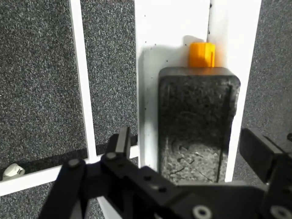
[request] Which lies at a shorter distance from the camera: point (58, 158) or point (187, 135)?
[reply] point (187, 135)
[request] Which lies at a shorter distance from the camera: point (58, 86) or point (143, 52)?
[reply] point (143, 52)
[request] Which lies at a shorter distance from the camera: point (191, 82) or point (13, 62)?
[reply] point (191, 82)
